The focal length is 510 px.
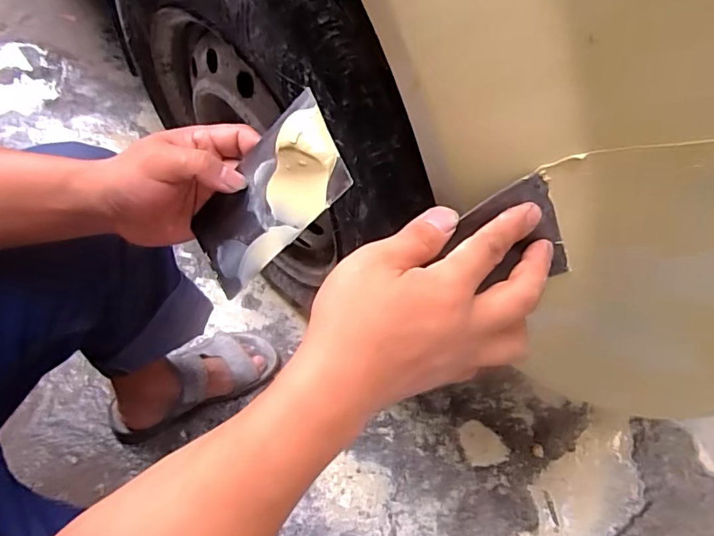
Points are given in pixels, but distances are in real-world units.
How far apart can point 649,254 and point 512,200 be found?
7.7 centimetres

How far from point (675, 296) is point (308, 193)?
0.221m

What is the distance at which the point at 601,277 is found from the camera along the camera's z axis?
30.3cm

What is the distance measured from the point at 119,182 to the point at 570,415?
30.11 inches

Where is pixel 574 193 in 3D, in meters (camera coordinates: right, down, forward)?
(0.120, -0.041, 0.281)

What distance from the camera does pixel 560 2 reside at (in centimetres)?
23.4

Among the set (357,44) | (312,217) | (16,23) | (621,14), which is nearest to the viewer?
(621,14)

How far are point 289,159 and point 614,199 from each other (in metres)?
0.193

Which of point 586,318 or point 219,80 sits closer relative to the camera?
point 586,318

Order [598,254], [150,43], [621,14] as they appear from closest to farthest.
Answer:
[621,14], [598,254], [150,43]

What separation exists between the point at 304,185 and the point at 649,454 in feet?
2.527

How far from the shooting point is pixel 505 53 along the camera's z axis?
260mm

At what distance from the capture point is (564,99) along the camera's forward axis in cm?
25.6

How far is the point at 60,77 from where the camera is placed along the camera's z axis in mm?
1186

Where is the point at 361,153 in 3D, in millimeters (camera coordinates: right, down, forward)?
(4, -97, 427)

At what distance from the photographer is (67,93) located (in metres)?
1.178

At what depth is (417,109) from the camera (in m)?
0.307

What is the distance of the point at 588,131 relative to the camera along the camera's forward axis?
25.7 cm

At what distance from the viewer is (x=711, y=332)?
289 millimetres

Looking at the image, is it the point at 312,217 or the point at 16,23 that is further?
the point at 16,23

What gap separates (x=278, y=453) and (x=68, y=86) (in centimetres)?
124.8

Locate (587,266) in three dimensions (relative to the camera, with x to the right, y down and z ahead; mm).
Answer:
(138, -1, 304)

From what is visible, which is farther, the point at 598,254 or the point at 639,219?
the point at 598,254
